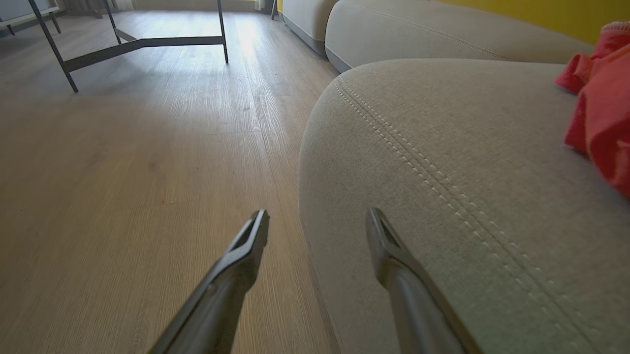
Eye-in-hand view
1. What is the Euclidean distance between the spot at pixel (154, 15) and the seat at (443, 162)? (in centimetres)
My estimate is 307.3 centimetres.
2. Distance of the spot at pixel (118, 268) relative to the spot at pixel (430, 21)? (in centimetres)
Around 84.5 centimetres.
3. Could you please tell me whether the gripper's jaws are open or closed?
Open
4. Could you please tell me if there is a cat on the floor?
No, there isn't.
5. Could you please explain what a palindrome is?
A palindrome is a word or phrase that reads the same forwards and backwards, such as "level".
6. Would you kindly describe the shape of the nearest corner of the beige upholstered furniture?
Smoothly rounded
